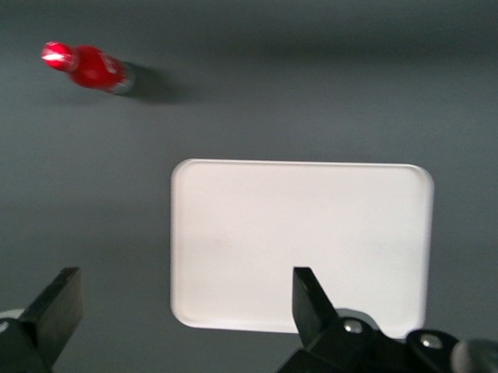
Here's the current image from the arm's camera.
Query: Give me the width of the bottle, please. Answer in centimetres.
Result: 5.2
